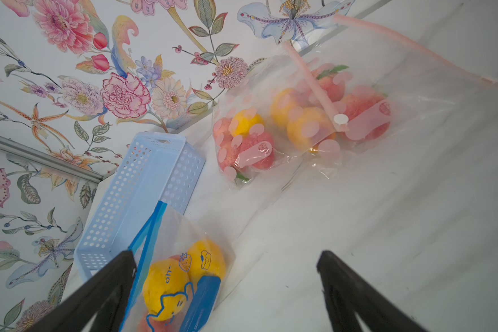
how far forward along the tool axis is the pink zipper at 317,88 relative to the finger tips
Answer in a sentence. The remaining forward travel before the fingers are even with the pink zipper at 317,88 is 9.2 in.
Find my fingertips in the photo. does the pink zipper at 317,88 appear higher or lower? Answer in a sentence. In the photo, the pink zipper at 317,88 appears higher than the fingertips.
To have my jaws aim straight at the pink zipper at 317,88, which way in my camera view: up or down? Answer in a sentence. To be aimed dead at the pink zipper at 317,88, I should move in my camera view up.
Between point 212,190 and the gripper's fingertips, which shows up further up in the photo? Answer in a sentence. Point 212,190 is further up in the photo.
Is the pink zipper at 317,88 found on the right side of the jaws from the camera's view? Yes.
